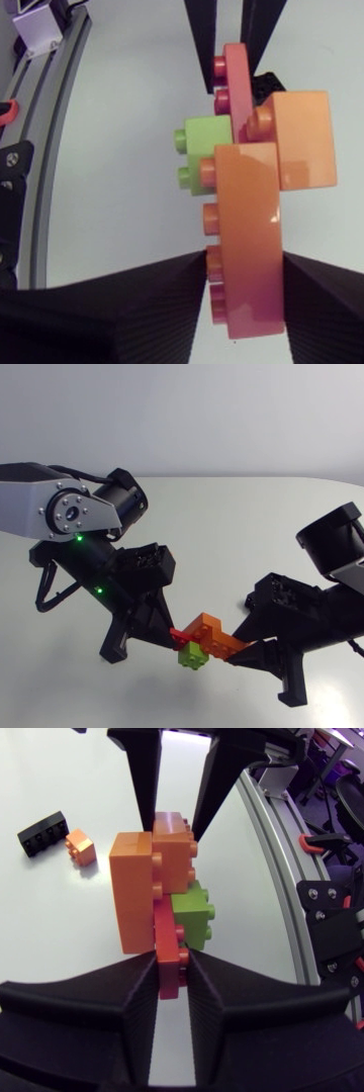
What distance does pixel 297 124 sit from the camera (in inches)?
3.54

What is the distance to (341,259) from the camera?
0.199 meters

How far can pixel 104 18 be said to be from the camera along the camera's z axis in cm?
44.4

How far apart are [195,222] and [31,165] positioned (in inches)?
6.08

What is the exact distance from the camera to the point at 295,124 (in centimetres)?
9.0

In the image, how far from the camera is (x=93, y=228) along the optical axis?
0.840ft

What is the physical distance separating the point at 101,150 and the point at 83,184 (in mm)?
38

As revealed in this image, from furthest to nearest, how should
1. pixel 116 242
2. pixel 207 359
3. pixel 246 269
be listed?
pixel 116 242, pixel 207 359, pixel 246 269

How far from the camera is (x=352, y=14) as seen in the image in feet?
1.130

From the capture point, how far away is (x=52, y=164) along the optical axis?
295mm

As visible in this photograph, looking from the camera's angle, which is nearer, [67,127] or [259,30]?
[259,30]

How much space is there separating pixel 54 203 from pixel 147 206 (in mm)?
96

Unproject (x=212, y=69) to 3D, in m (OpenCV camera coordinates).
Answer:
(0.012, -0.048, 0.128)

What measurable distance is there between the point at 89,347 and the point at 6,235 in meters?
0.206

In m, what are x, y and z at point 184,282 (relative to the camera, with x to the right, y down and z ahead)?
(0.000, 0.028, 0.083)

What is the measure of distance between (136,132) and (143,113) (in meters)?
0.024

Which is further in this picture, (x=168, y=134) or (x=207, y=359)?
(x=168, y=134)

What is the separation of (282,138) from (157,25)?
375 millimetres

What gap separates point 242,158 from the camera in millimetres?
97

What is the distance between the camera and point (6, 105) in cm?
28.9

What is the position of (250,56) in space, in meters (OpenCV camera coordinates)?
(0.028, -0.054, 0.123)

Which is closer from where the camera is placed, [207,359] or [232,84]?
[232,84]

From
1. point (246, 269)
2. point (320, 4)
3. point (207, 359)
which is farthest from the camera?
point (320, 4)
